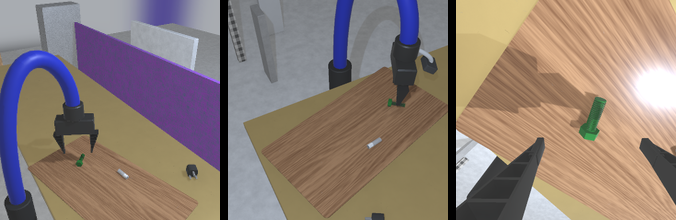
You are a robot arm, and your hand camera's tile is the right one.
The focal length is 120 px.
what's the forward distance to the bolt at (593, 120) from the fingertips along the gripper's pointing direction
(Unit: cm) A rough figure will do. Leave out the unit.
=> 4
